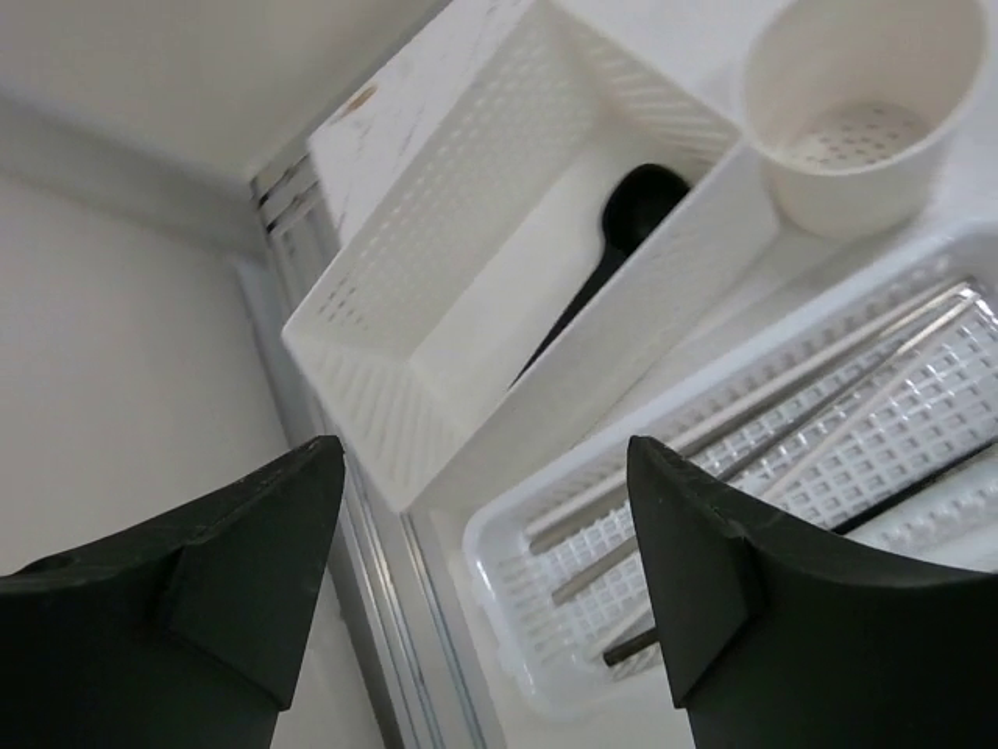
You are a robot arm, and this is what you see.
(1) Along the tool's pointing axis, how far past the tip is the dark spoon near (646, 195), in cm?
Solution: 17.7
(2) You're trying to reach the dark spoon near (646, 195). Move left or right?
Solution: right
